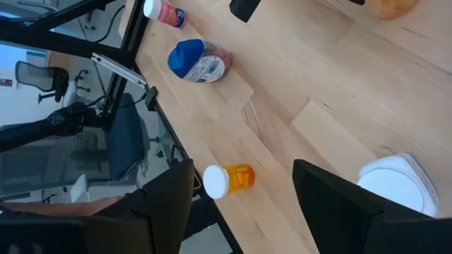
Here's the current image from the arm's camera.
To bring the jaws onto the white-capped bottle seen at 397,181 vertically in the wrist view, the gripper should travel 37 mm down.
Relative to the end effector, the white-capped bottle seen at 397,181 falls on the right.
Along where the gripper points, the separation between its tips and the white-capped bottle seen at 397,181 is 43 mm.
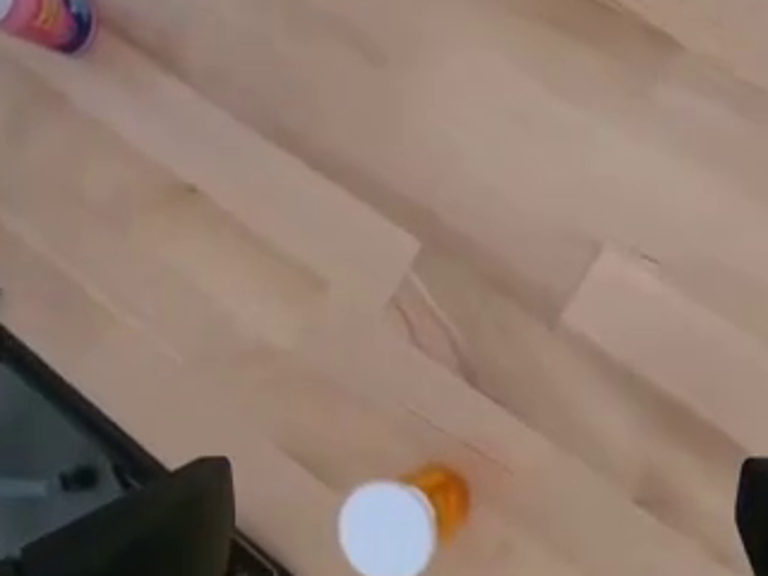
To bring the jaws onto the orange bottle seen at 399,522 vertically in the wrist view, the gripper should travel 131 mm down.
Relative to the end effector, the orange bottle seen at 399,522 falls on the left.
Along where the gripper points, the separation between its tips and the orange bottle seen at 399,522 is 195 mm.
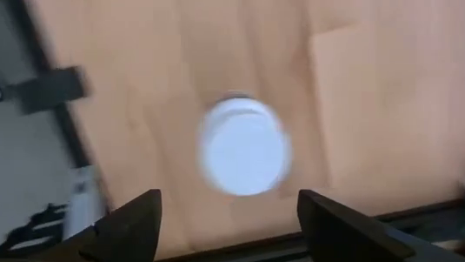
To bring the jaws onto the upright bottle seen at 244,150 vertically in the wrist view, the gripper should travel 8 mm up.
Along where the gripper points, the separation between its tips and the upright bottle seen at 244,150 is 35 mm.
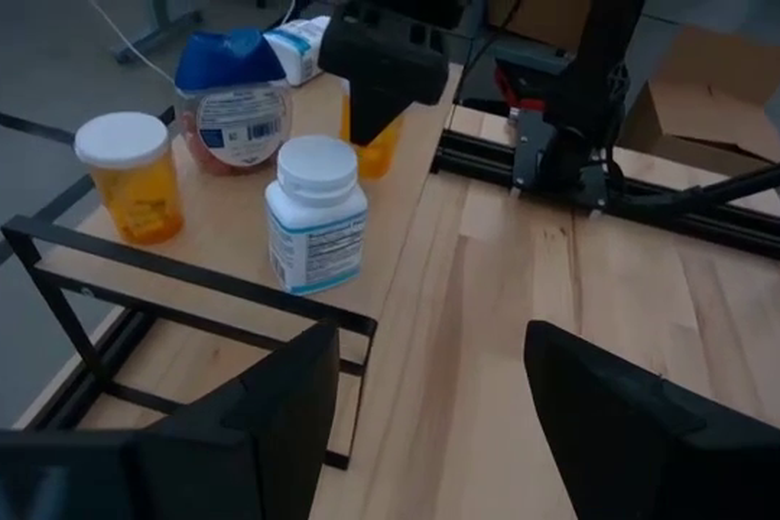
To bring the jaws onto the white cap seen at 123,137 vertically in the wrist view, the gripper should travel 34 mm up.
Along where the gripper points, the separation between its tips and the printed label seen at 327,252 is 145 mm.
